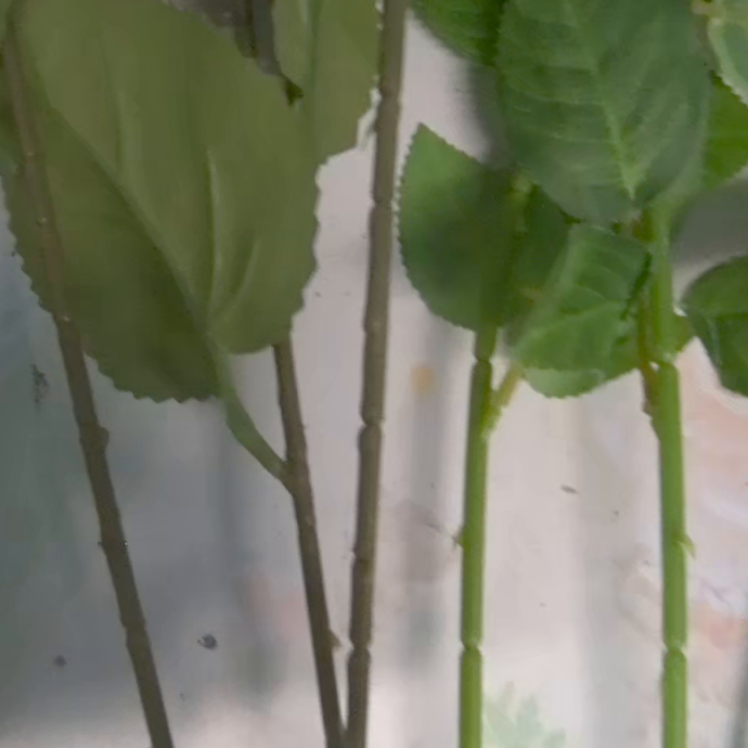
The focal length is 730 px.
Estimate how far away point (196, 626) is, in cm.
15.0
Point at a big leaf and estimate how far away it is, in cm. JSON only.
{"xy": [605, 76], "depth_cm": 14.9}
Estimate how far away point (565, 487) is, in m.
0.165
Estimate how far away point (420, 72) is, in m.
0.171
